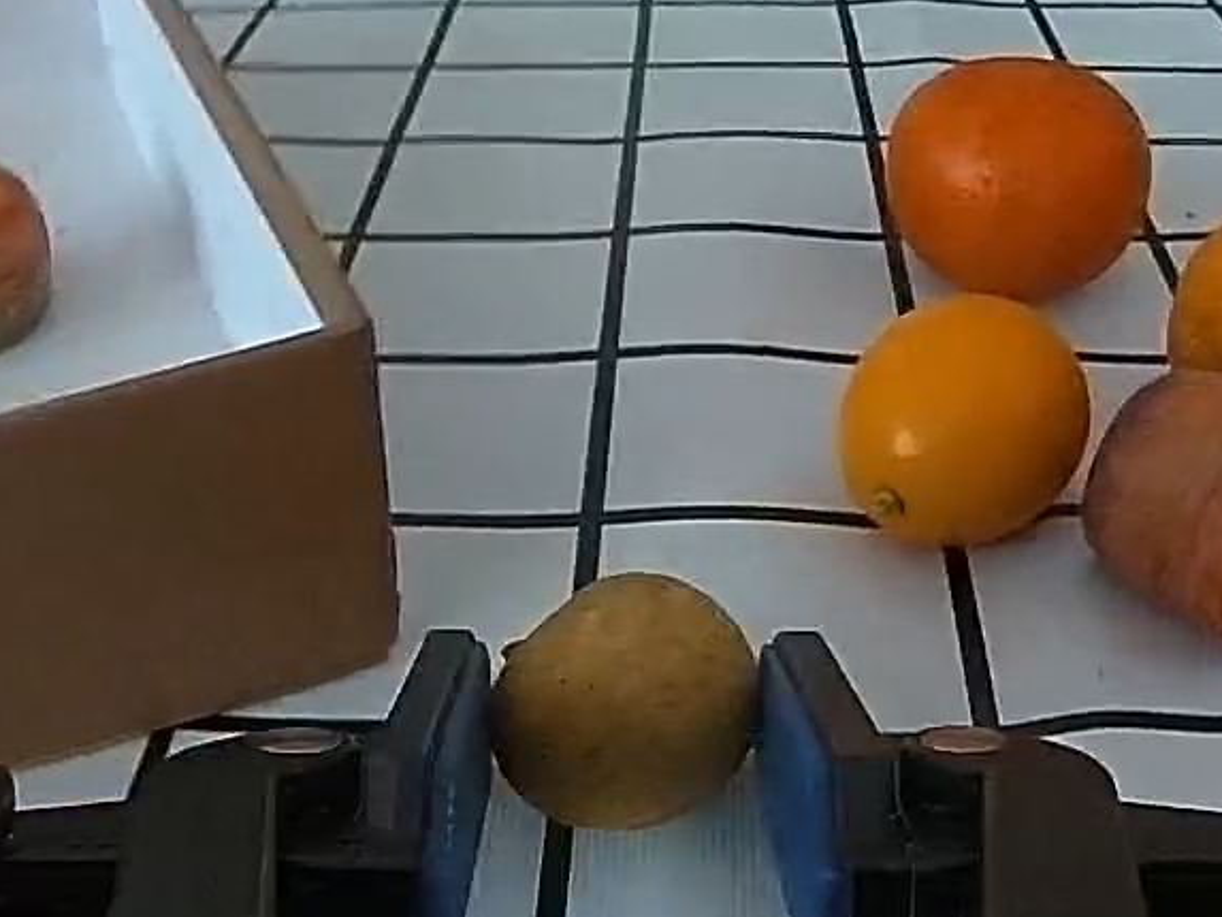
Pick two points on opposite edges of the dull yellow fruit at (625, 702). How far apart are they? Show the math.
Physical span: about 2.4 cm
Endpoints: (625, 574), (625, 832)
Span in pixels = 832 - 574 = 258 px
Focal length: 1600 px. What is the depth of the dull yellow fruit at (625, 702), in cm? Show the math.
Depth = focal length * physical span / span in pixels = 1600 * 2.4 / 258 = 14.9 cm
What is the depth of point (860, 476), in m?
0.194
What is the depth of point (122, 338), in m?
0.245
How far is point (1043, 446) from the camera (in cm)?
18.9
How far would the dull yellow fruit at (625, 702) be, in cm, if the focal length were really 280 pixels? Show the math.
Depth = focal length * physical span / span in pixels = 280 * 2.4 / 258 = 2.6 cm
